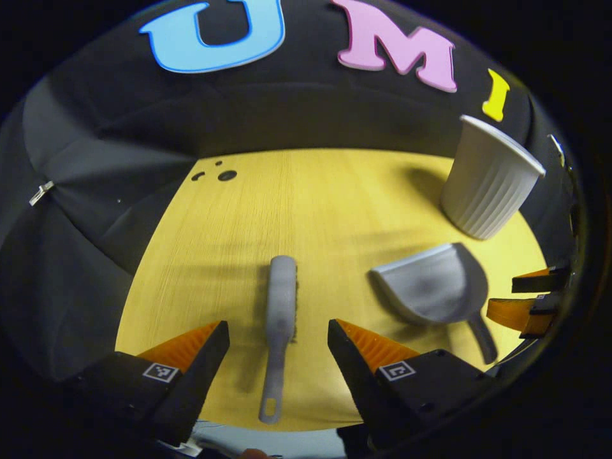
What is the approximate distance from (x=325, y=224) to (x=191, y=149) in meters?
0.471

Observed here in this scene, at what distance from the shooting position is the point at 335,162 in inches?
21.05

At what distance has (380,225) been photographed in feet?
1.218

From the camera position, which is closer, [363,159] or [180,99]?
[180,99]

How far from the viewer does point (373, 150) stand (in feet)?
1.918

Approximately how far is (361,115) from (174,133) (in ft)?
1.688

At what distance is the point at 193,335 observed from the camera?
0.323ft

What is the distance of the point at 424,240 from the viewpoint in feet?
1.129

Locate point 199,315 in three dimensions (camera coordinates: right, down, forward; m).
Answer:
(-0.155, 0.147, 0.249)

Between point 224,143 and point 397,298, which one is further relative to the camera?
point 224,143

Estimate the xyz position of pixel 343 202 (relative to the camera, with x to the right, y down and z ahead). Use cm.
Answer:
(8.0, -6.4, 41.7)

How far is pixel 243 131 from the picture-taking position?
18.98 inches

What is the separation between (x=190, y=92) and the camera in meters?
0.322

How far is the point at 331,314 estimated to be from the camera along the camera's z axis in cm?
25.9

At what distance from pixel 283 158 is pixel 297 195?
19.9 centimetres

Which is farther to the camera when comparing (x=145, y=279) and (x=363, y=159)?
(x=363, y=159)

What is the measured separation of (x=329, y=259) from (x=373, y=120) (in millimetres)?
446

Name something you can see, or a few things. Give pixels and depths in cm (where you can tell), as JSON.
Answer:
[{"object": "bin", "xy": [484, 182]}, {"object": "small grey broom", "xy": [279, 325]}, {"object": "yellow wooden desktop", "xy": [315, 197], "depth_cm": 42.8}, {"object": "dustpan", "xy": [437, 287]}]
